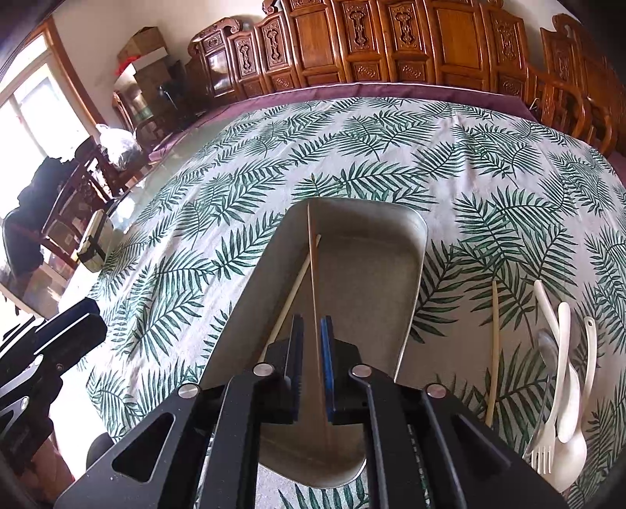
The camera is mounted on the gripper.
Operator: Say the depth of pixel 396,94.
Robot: 720 millimetres
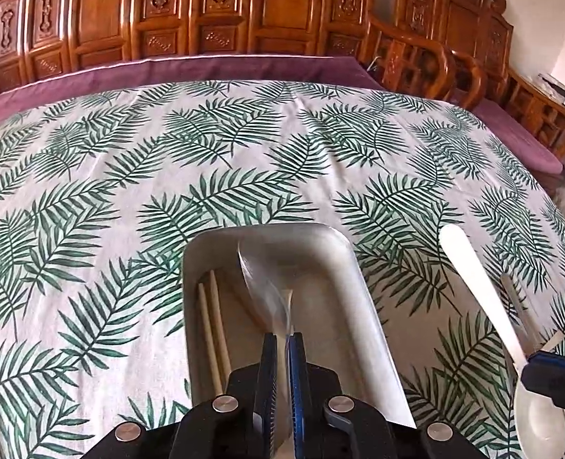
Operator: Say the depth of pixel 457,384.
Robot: 216 millimetres
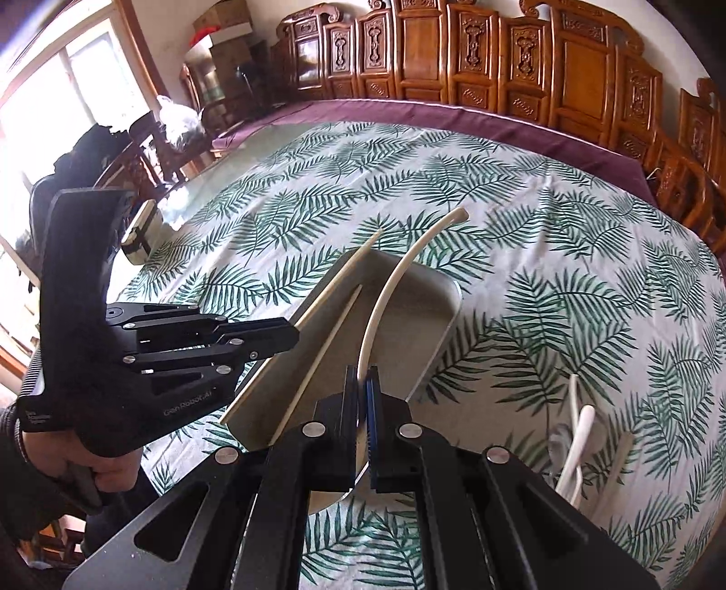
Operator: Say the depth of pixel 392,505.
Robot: 184 millimetres
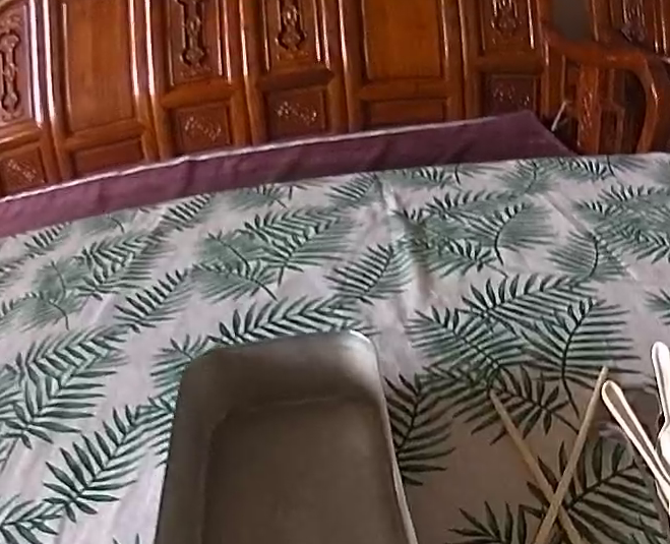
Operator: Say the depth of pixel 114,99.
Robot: 1402 millimetres
